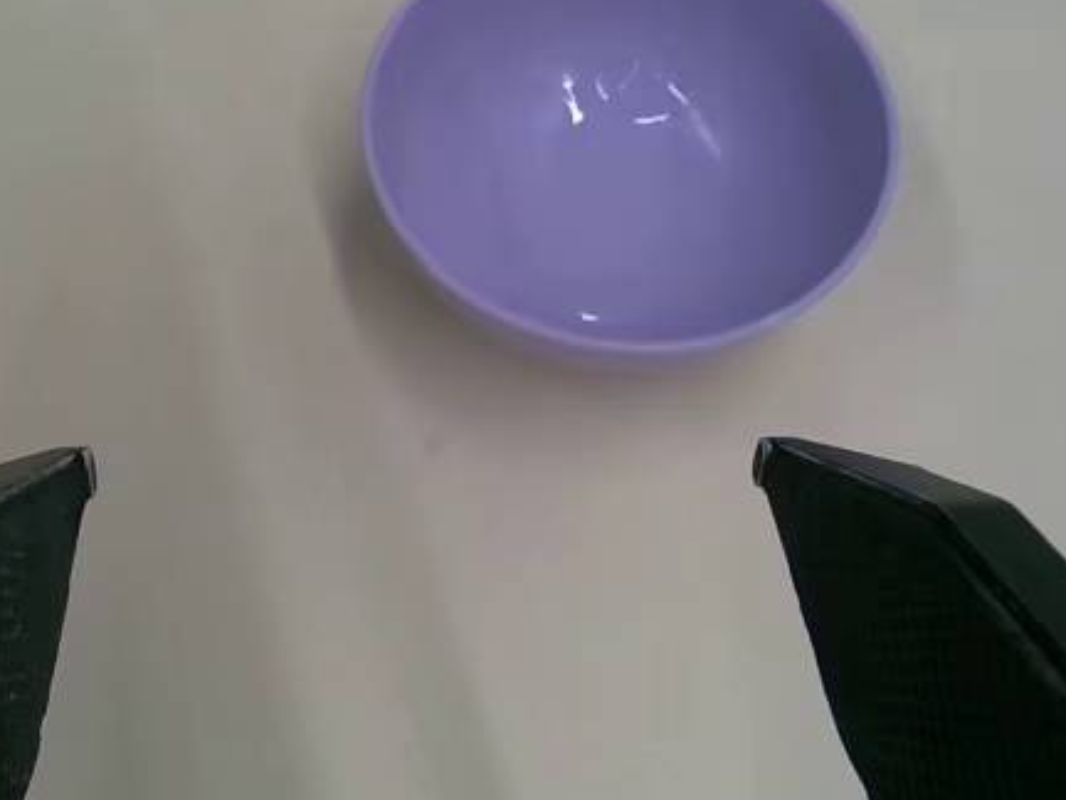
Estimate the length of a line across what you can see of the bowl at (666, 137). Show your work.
Physical span ~ 13.0 cm
Opposite edges: (363, 137), (894, 137)
Span in the image = 894 - 363 = 531 px
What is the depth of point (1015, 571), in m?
0.068
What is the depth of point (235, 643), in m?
0.240
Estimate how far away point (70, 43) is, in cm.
31.8
